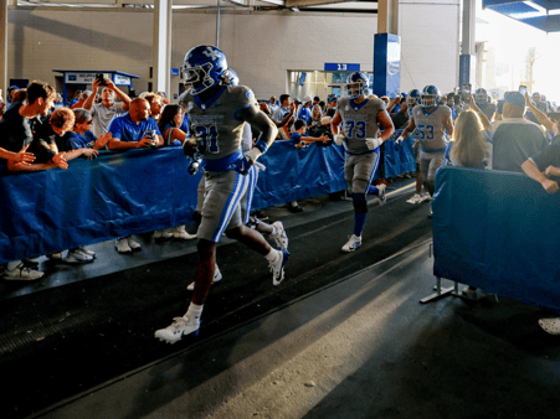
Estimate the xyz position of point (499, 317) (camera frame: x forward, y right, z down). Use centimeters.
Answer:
(408, 195, 96)

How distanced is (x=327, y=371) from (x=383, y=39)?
37.0 feet

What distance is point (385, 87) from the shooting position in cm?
1268

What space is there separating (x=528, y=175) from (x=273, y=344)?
7.84 feet

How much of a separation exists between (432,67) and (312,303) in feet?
77.6

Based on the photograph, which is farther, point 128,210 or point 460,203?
point 128,210

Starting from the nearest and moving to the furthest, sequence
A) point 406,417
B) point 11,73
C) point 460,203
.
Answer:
point 406,417 → point 460,203 → point 11,73

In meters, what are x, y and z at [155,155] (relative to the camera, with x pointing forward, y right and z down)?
(6.23, -1.66, -0.72)

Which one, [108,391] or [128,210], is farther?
[128,210]

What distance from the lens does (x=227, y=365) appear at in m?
3.29

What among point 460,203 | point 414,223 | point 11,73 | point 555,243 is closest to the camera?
point 555,243

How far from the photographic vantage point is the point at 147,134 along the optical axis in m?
6.25

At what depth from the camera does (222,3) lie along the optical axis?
25.5 m

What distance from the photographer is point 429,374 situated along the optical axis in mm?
3131

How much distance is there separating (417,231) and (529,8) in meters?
15.4

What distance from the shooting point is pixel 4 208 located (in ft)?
15.4

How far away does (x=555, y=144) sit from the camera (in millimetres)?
3721

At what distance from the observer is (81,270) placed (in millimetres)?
5420

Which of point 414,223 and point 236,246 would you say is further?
point 414,223

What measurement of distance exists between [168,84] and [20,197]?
46.5 ft

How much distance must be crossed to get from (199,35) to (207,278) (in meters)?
24.5

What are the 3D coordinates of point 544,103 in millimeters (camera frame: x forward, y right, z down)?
(11332, 6534, -2621)

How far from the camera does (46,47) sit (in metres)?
25.7
